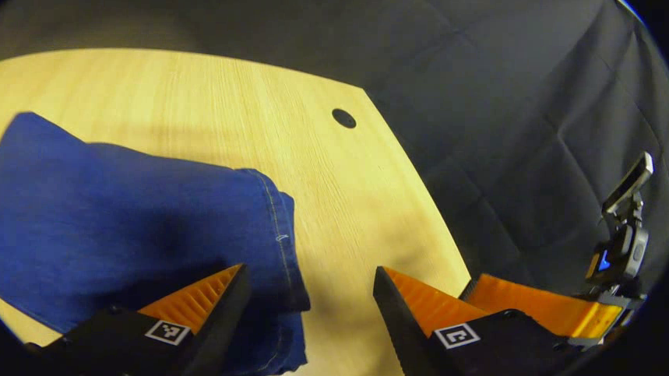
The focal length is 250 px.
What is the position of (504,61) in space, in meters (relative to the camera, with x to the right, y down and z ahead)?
(0.412, -0.321, 0.413)

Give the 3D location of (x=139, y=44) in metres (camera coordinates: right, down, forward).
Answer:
(-0.297, -0.245, 0.230)

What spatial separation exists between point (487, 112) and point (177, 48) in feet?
2.239

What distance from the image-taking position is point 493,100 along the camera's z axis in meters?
0.489

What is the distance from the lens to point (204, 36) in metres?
0.276

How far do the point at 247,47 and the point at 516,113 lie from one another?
62.9cm

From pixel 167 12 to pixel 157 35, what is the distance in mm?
49

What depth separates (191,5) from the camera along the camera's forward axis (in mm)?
209

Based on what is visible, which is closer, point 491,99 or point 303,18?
point 303,18

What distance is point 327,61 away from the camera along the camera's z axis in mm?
418

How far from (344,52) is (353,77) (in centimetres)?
9.0

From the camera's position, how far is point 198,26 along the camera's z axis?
0.251 m

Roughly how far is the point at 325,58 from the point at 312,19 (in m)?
0.107

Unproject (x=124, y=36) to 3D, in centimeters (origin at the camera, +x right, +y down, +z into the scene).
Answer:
(-30.8, -25.1, 19.9)

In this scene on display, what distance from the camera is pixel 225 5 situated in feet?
0.759

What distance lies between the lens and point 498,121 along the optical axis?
0.514 metres

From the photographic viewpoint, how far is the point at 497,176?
58.9cm

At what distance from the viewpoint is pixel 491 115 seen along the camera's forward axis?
0.514m

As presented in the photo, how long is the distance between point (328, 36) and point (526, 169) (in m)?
0.624

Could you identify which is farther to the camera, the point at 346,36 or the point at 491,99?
the point at 491,99
